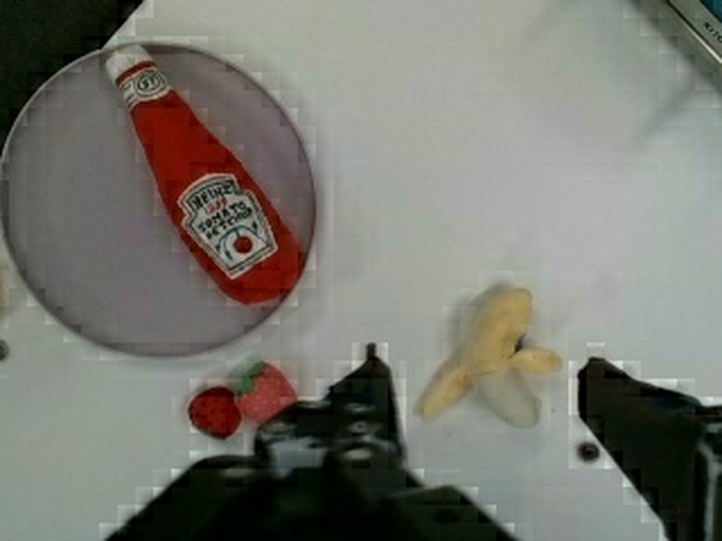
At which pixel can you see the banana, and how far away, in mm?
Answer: 490,357, 555 mm
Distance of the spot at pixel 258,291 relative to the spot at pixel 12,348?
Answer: about 215 mm
